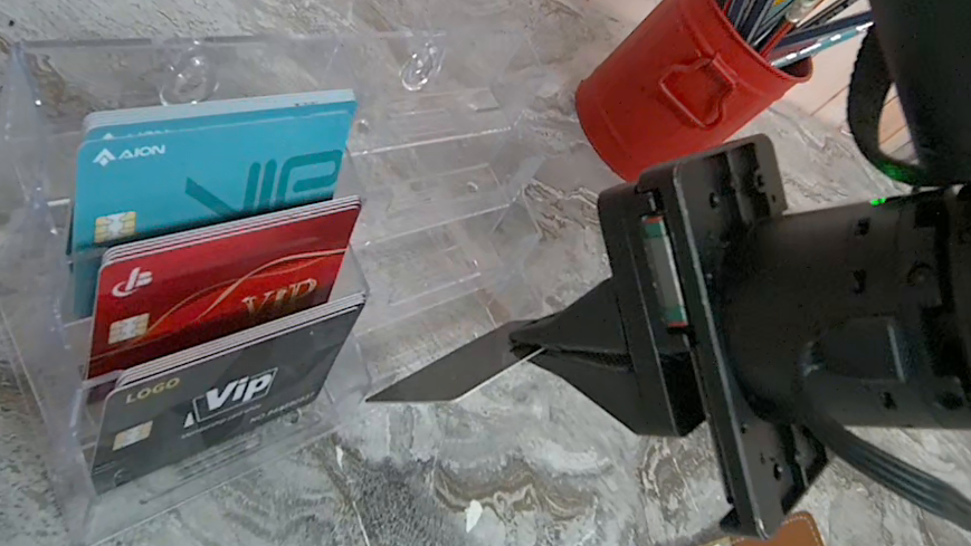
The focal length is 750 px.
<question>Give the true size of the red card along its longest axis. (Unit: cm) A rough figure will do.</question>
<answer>8</answer>
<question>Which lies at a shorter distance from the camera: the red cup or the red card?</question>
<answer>red card</answer>
